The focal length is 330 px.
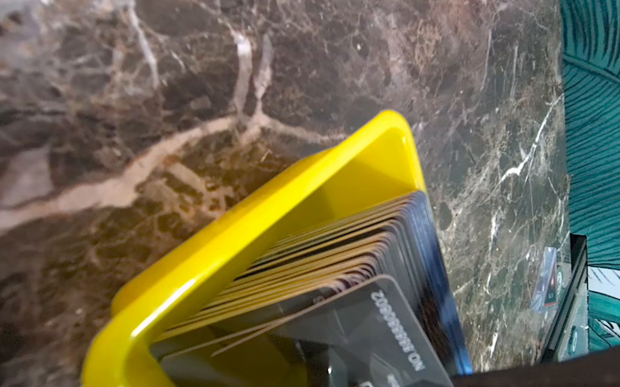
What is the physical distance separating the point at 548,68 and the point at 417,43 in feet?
0.781

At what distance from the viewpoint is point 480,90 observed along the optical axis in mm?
226

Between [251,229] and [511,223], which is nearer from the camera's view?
[251,229]

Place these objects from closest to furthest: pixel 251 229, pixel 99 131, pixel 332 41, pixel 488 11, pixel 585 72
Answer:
pixel 251 229 → pixel 99 131 → pixel 332 41 → pixel 488 11 → pixel 585 72

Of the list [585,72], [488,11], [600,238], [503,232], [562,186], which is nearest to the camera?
[488,11]

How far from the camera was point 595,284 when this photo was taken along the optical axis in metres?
0.500

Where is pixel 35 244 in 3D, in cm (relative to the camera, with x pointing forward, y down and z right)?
(7.9, 1.1, -6.1)

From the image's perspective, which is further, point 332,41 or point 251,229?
point 332,41

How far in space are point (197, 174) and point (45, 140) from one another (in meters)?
0.034

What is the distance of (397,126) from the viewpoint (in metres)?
0.098

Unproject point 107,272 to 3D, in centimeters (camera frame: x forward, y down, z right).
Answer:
(8.8, 1.9, -5.1)

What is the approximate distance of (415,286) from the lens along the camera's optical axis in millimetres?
101

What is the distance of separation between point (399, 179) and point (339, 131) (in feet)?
0.139

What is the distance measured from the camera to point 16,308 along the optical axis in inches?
3.04

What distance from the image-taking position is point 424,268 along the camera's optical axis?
0.105m

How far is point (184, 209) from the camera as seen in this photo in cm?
10.0

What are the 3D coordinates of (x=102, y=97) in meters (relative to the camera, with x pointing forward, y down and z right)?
(0.088, -0.022, -0.050)

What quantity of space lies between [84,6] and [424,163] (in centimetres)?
15.3

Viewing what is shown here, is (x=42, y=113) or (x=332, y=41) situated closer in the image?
(x=42, y=113)

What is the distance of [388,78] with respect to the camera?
0.526 ft

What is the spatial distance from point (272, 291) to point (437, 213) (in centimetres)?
13.6

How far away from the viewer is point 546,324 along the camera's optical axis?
1.188 feet

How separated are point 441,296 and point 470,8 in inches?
7.19
